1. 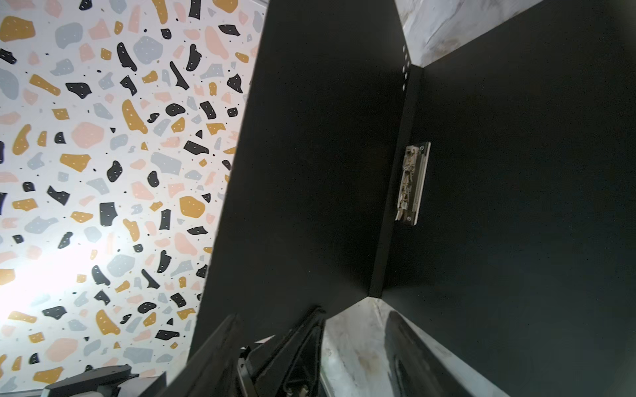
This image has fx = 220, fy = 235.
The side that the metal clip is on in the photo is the right.
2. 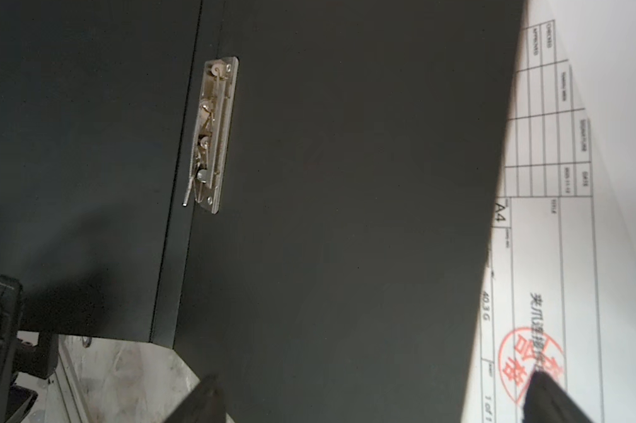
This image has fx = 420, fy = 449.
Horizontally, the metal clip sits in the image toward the left.
